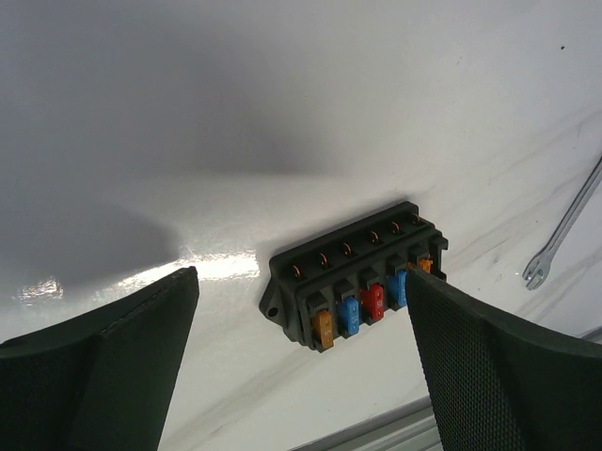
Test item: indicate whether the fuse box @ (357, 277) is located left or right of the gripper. right
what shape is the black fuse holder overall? it's a long rectangular block.
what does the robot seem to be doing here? it looks like the gripper is lining up to grab or work on the fuse holder on the table.
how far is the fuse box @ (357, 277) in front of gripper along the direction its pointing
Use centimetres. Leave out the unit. 1.4
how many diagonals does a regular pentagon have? a regular pentagon has five diagonals.
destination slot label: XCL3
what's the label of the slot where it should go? it's XCL3
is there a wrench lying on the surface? yes, there's a metal wrench over on the right side.
